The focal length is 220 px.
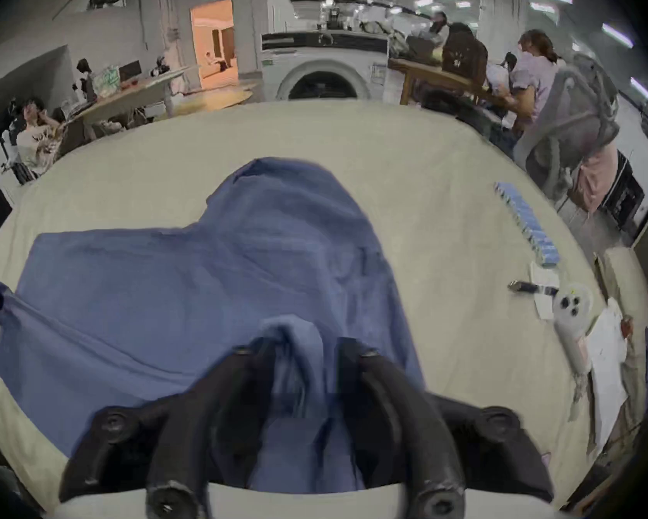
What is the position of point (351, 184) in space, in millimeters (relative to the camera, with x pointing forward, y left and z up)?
(300, -40, 106)

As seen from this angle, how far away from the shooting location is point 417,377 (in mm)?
152

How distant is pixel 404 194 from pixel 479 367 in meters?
0.240

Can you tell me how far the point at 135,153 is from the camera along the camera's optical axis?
0.386 metres

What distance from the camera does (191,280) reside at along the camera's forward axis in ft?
0.694

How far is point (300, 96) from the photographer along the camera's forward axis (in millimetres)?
872

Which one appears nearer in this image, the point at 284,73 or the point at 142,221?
the point at 142,221

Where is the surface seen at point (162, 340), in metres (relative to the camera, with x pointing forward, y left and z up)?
(0.174, 0.161, -0.086)

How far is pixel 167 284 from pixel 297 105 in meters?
0.659

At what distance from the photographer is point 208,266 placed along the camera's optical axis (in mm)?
221

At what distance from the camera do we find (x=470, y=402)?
13.9 centimetres

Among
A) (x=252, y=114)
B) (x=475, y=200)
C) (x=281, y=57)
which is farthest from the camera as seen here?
(x=281, y=57)

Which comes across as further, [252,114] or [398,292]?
[252,114]

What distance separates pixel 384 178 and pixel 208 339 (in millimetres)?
317

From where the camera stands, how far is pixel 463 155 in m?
0.425

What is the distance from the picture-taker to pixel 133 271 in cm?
18.0

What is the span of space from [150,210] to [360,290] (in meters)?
0.308

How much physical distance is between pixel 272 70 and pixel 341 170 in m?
0.865

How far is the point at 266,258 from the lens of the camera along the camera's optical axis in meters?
0.223

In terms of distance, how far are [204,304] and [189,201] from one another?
15.7cm

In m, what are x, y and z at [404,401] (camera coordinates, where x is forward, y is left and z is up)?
(0.070, -0.031, -0.054)

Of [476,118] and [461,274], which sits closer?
[461,274]

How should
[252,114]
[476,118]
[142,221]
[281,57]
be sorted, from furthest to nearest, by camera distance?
[476,118] > [281,57] > [252,114] > [142,221]
